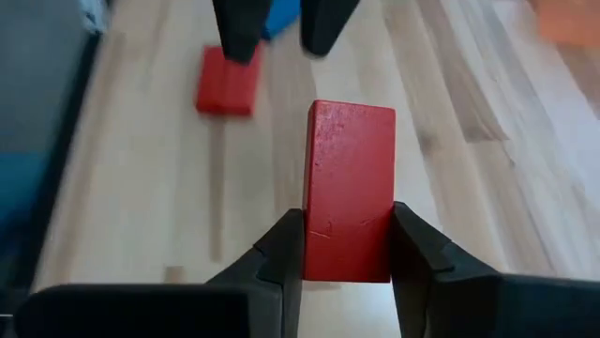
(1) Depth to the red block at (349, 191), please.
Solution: Approx. 102 mm
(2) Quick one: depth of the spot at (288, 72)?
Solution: Approx. 317 mm
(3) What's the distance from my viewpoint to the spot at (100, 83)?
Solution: Approx. 314 mm
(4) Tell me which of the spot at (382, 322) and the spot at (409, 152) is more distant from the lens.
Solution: The spot at (409, 152)
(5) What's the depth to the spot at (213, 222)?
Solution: Approx. 250 mm
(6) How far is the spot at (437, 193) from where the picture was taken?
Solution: Approx. 259 mm
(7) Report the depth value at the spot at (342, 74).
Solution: Approx. 316 mm
